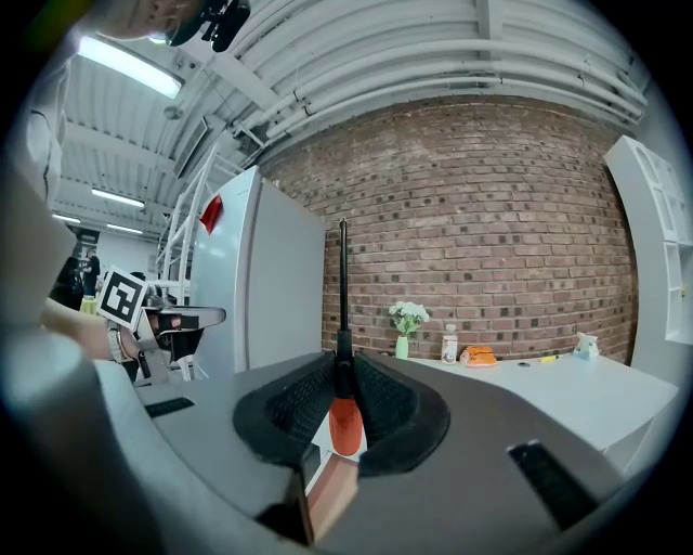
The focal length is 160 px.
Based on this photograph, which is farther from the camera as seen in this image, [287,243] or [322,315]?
[322,315]

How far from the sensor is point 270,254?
587 millimetres

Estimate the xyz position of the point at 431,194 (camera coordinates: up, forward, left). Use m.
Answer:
(0.435, 0.782, -0.460)

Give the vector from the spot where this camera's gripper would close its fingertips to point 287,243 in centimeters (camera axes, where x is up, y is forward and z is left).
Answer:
(18.8, 57.1, 25.0)

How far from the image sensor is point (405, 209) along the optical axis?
840 mm

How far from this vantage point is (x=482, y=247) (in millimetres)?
654

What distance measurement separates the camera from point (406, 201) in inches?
33.09

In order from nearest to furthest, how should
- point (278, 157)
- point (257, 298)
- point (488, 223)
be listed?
1. point (257, 298)
2. point (488, 223)
3. point (278, 157)

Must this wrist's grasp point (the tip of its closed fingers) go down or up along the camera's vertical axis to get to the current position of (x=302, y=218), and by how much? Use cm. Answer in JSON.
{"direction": "up", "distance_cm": 33.3}

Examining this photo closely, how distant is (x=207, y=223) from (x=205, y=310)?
1.971ft

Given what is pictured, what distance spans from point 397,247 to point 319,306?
54.0 cm

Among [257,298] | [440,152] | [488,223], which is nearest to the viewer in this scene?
[257,298]

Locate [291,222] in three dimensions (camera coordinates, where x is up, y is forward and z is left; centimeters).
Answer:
(23.5, 70.2, 25.0)

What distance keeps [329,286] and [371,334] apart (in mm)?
378

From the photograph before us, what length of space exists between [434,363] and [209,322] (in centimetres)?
81.8

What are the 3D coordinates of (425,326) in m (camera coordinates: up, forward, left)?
(-0.259, 0.744, -0.385)

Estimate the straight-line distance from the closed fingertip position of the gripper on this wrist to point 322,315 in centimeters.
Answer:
93.2

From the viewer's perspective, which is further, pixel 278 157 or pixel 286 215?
pixel 278 157

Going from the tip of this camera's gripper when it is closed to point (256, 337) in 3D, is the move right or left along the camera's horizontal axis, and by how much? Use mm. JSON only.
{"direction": "left", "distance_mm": 314}

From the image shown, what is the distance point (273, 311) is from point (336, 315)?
0.437m

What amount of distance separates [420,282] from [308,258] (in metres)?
0.582

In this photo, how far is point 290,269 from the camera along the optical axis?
0.698 metres

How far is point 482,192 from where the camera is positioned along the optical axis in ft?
2.166

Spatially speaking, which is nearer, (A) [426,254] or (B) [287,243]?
(B) [287,243]

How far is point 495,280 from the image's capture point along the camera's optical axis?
61.6 cm

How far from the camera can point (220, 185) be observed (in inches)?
38.80

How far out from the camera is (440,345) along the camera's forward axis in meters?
0.701
